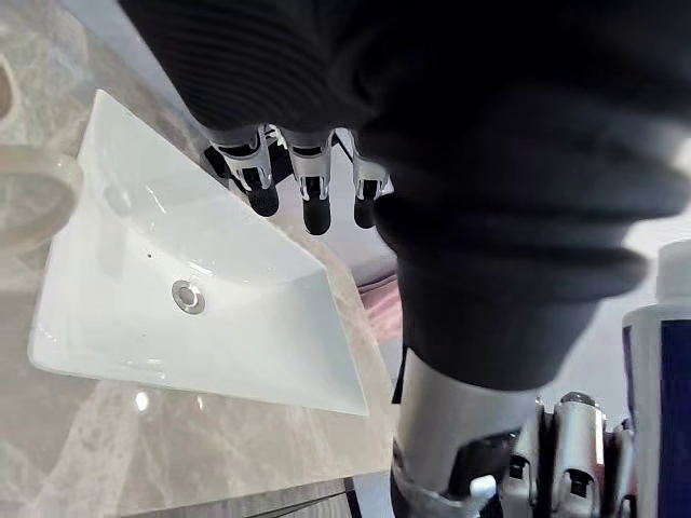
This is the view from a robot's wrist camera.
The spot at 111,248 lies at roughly 372 millimeters from the camera.
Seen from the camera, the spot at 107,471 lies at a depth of 166 millimeters.
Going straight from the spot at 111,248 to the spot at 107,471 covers 285 millimeters.
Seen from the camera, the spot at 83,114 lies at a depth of 296 millimeters.
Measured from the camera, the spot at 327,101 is 67 millimeters away.
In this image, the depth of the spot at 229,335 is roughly 485 millimeters.
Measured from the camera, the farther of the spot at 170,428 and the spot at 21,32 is the spot at 21,32.
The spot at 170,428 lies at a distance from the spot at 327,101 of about 226 millimeters.
